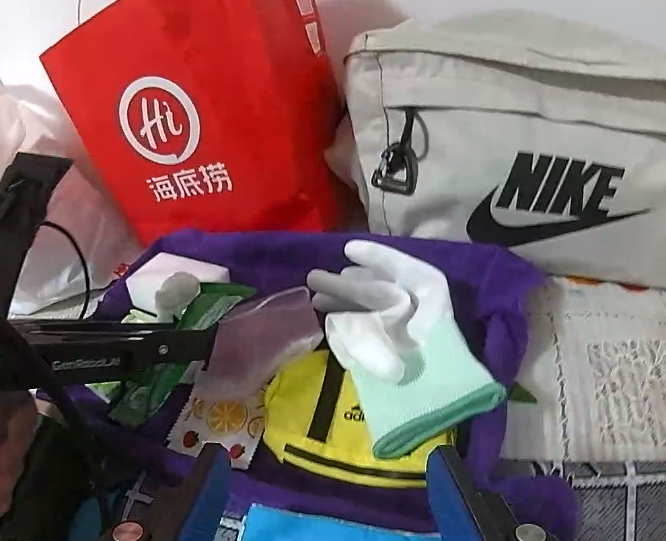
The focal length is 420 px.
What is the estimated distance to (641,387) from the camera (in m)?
0.21

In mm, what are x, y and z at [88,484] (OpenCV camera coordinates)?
(-180, 147, 231)

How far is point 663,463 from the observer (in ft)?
0.50

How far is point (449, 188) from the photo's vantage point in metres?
0.28

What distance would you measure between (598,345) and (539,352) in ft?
0.15

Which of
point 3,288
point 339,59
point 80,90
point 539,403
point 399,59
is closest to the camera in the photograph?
point 3,288

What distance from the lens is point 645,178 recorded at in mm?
229

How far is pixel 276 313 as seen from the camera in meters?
0.27

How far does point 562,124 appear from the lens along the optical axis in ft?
0.80

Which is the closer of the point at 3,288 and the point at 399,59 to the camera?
the point at 3,288

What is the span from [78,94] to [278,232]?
24.0cm

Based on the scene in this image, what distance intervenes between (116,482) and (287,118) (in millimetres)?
291

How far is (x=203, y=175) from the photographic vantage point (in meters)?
0.34

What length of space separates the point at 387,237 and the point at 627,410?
212mm

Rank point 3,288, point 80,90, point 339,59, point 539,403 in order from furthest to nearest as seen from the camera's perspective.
point 339,59 → point 80,90 → point 539,403 → point 3,288

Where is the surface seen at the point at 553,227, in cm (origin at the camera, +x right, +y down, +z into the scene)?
(15.6, -3.6, 26.5)

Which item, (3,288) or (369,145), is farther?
(369,145)

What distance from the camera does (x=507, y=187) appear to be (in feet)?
0.87

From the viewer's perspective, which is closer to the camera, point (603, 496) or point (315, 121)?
point (603, 496)

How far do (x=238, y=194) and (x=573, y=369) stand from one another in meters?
0.29

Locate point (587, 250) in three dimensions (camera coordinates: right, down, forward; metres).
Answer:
(0.187, -0.023, 0.266)

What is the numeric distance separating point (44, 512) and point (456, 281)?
1.081 feet

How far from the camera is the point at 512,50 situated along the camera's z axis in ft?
0.81
